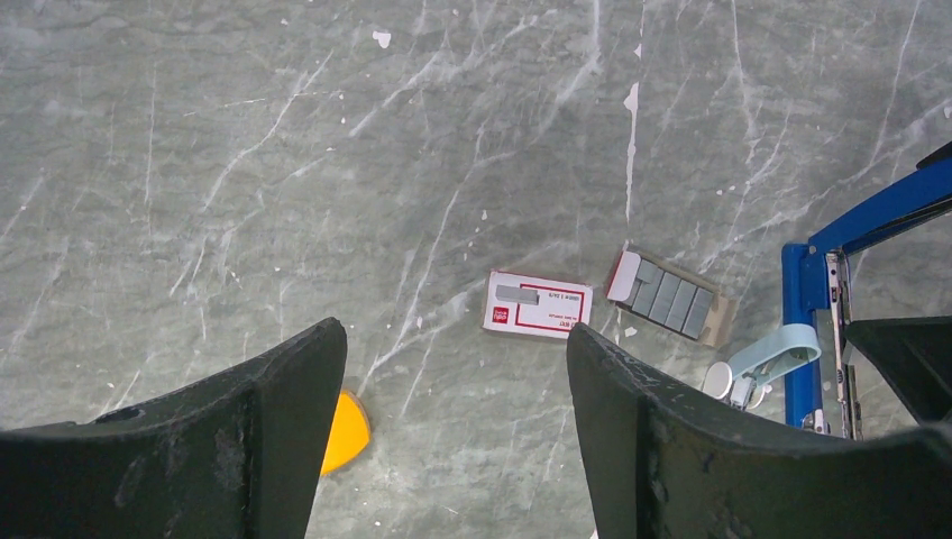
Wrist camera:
forward fingertip travel left to the red-and-white box at column 538, row 304 (metres):
0.101
forward fingertip travel left to the stapler at column 816, row 286 (metres):
0.124
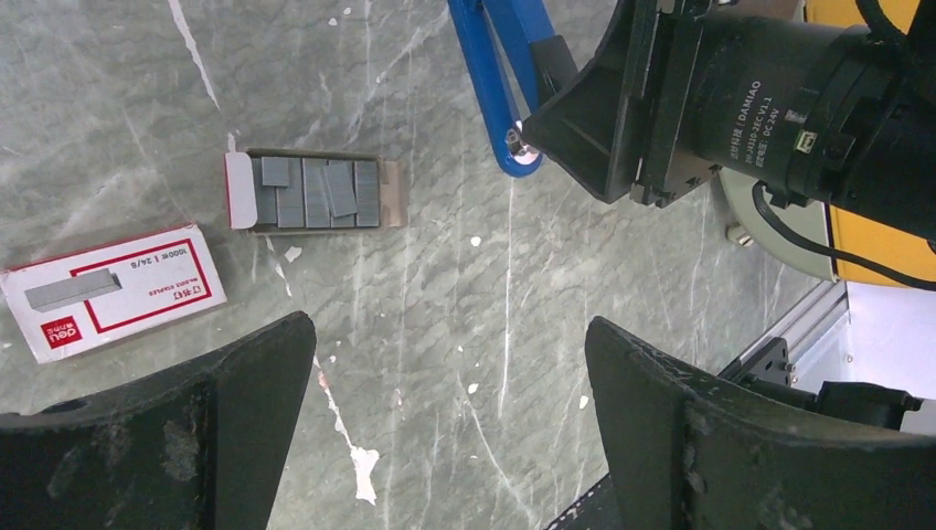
forward fingertip travel left to the staples at column 316, row 191 (metres):
0.100
forward fingertip travel left to the small open tray at column 394, row 195 (metres):
0.116
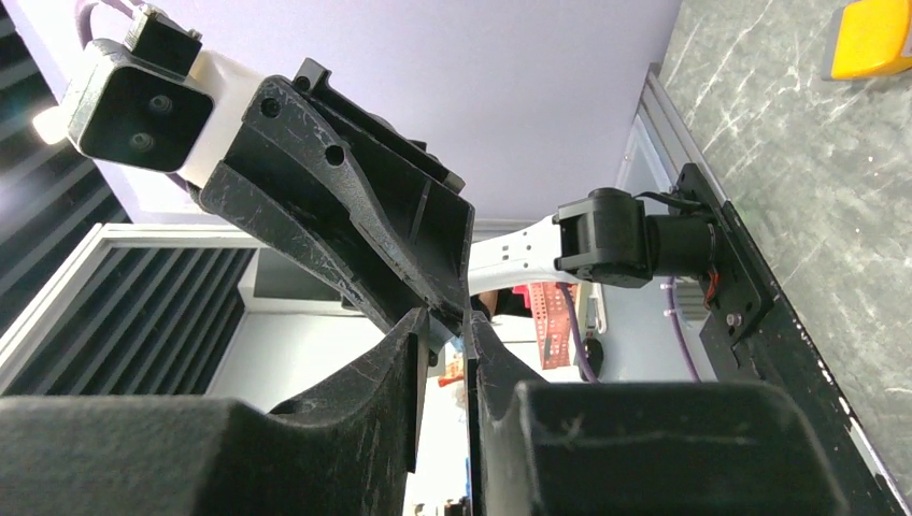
forward fingertip travel left to the orange-yellow block at column 875, row 37 (metres):
0.182
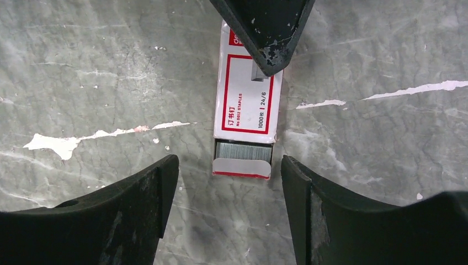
forward fingertip travel left to the red-and-white staple box at column 245, row 105 (metres):
0.020
